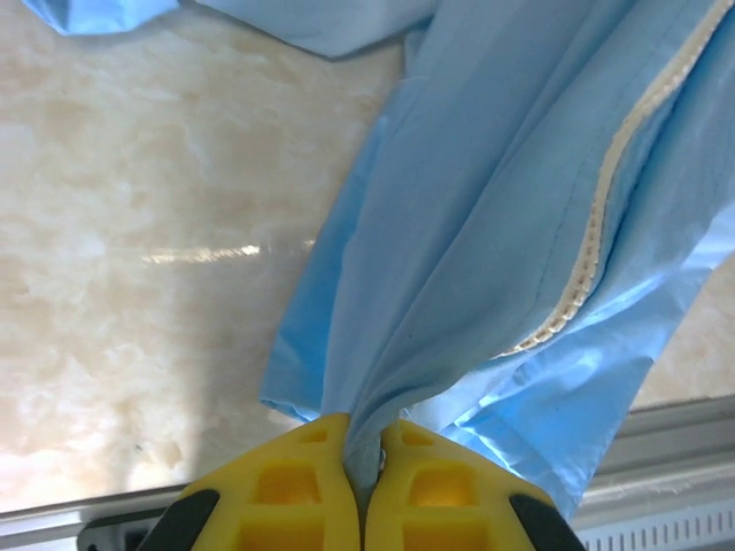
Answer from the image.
the table at (151, 231) camera depth: 31.0 cm.
depth to the spot at pixel (665, 532): 39.7 cm.
the spot at pixel (168, 336) distance from viewpoint: 31.6 cm.
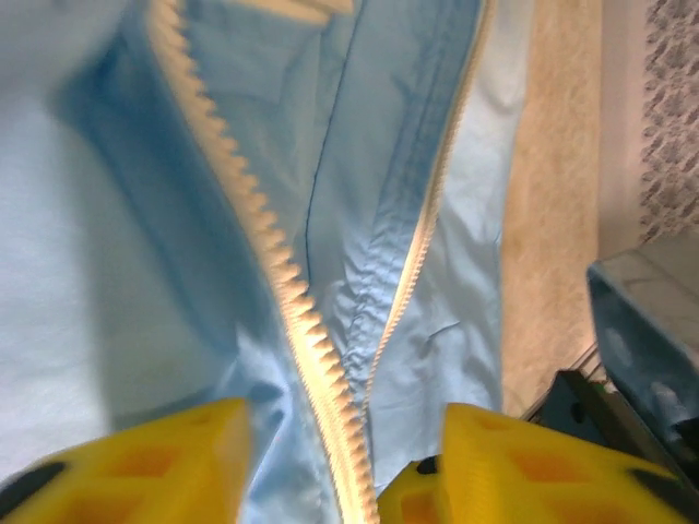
the spot at pixel (660, 168) camera depth: 56.9 cm.
depth to the spot at pixel (380, 92): 19.8 cm.
the spot at pixel (72, 190) distance from viewpoint: 12.1 cm.
